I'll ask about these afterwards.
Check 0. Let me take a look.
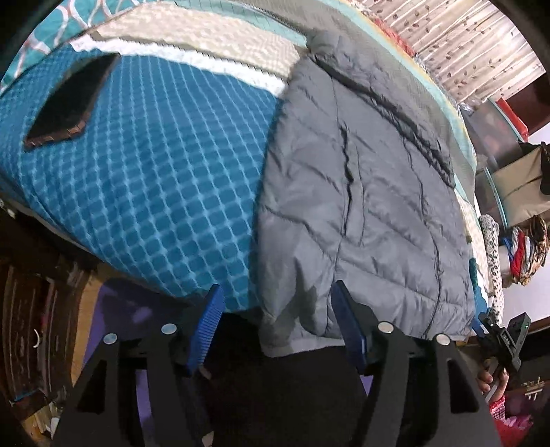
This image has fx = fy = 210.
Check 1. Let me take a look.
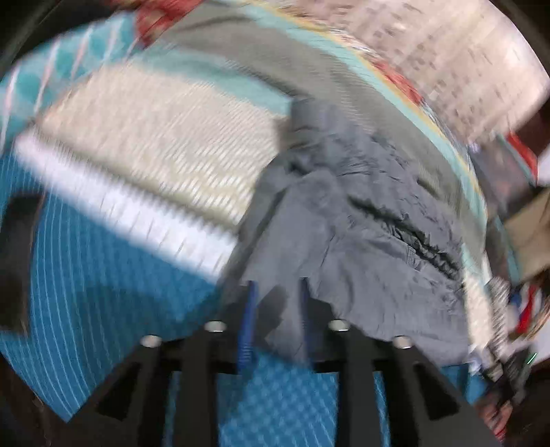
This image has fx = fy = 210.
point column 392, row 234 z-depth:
267 mm.
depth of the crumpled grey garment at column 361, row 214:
238 mm.
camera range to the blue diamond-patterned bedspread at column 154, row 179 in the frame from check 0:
117 mm.
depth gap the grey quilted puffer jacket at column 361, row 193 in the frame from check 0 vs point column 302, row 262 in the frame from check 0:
48 mm.
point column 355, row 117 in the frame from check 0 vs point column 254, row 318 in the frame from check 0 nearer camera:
Point column 254, row 318 in the frame from check 0.
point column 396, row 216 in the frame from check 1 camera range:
253 mm.
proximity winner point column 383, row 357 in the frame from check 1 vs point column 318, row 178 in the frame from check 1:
Point column 383, row 357 in the frame from check 1.
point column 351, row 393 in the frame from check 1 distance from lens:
45 mm.
